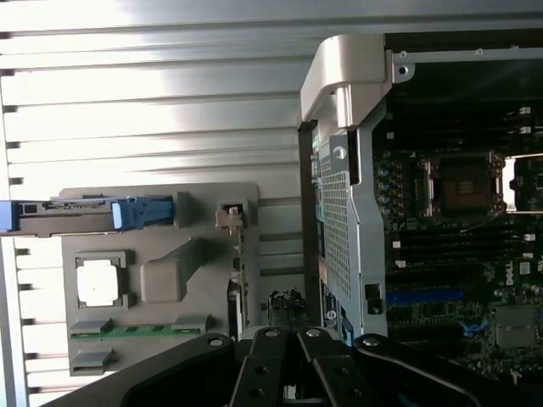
Input: So how far is point (81,276) from point (15,53)?
[A] 25.8 centimeters
[B] 69.6 centimeters
[C] 42.4 centimeters
Output: A
Input: Find the distance between point (198,64) and the camera.
[A] 23.8 centimeters
[B] 37.0 centimeters
[C] 57.5 centimeters
Output: B
Input: Camera distance of point (449,231)?
[A] 156.4 centimeters
[B] 36.4 centimeters
[C] 96.2 centimeters
[D] 59.1 centimeters
Output: B
Input: quick q: point (15,53) farther from cam than point (155,383)?
[A] No
[B] Yes
Output: B
Input: What's the camera depth reading for point (294,47)?
[A] 36.9 centimeters
[B] 20.1 centimeters
[C] 11.0 centimeters
Output: A
Input: distance from point (165,246) to point (198,64)?
[A] 38.3 centimeters
[B] 20.5 centimeters
[C] 71.3 centimeters
[D] 133.0 centimeters
Output: B
Input: Camera-to-point (165,246) range?
[A] 22.1 centimeters
[B] 13.2 centimeters
[C] 7.8 centimeters
[D] 37.1 centimeters
Output: D
